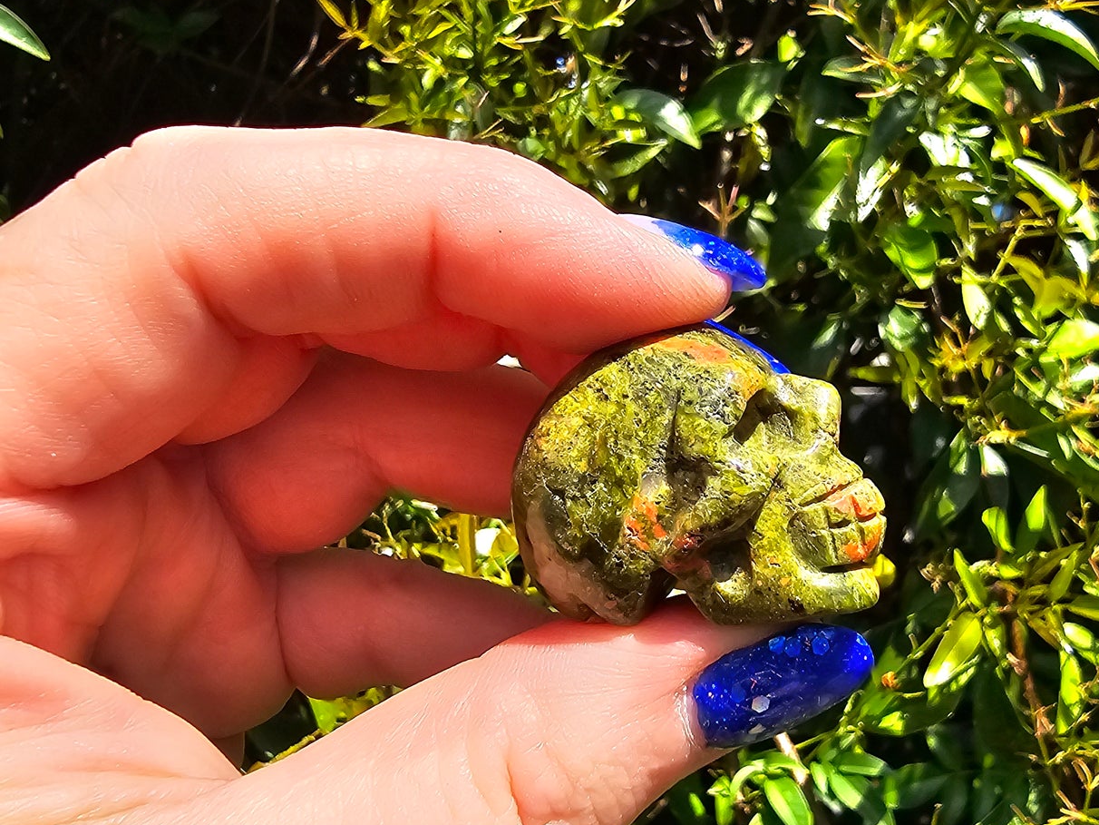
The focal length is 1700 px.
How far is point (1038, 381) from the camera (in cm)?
19.9
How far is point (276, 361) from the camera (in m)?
0.205
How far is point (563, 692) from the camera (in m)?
0.165
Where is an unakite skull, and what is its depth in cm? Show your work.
Location: (695, 486)
Edge pixels: (521, 455), (881, 521)
Span in pixels = √((881 - 521)² + (521 - 455)²) = 366 px
Actual span ≈ 3.8 cm
Distance = focal length · actual span / span in pixels = 1700 · 3.8 / 366 = 17.7 cm
